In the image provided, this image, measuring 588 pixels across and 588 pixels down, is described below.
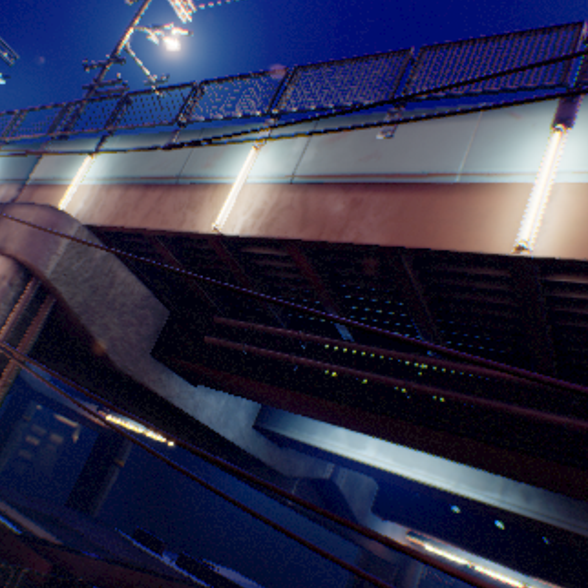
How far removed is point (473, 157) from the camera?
28.7ft

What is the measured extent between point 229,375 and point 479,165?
7.24 m

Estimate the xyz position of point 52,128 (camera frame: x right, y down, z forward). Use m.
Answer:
(-6.71, -4.55, 15.46)

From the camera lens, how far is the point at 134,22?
18258 millimetres

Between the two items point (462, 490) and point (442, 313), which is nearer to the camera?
point (442, 313)

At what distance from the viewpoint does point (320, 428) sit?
57.7ft

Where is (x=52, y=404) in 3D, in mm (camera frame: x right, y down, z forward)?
(-19046, 8645, 43333)

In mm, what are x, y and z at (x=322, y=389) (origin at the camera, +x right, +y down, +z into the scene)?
(497, 1938, 11895)

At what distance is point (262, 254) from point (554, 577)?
19455mm

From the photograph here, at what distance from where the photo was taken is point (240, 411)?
17.9 meters

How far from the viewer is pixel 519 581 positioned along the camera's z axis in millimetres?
28645

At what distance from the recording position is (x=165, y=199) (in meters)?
11.6

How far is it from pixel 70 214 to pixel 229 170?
3753mm

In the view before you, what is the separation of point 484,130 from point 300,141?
3.14m

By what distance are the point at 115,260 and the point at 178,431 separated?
6.85 meters

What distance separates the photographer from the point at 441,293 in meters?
9.78

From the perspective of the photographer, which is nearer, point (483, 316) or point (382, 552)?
point (483, 316)

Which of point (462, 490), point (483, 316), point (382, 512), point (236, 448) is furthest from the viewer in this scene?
point (382, 512)

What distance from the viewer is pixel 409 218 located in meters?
8.73

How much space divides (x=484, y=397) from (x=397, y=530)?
73.9 feet

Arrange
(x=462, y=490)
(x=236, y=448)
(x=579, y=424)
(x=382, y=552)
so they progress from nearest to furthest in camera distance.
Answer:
(x=579, y=424)
(x=462, y=490)
(x=236, y=448)
(x=382, y=552)

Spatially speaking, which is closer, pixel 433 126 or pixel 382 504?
pixel 433 126

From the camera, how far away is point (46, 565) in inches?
739
